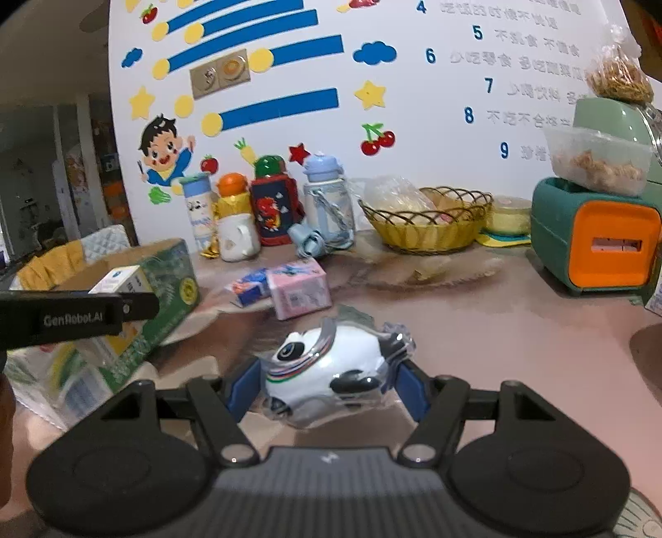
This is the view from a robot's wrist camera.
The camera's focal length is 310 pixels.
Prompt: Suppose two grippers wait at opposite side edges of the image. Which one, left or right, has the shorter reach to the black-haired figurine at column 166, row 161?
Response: left

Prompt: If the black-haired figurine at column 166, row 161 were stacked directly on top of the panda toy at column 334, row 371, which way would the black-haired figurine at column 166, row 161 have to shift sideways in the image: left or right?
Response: right

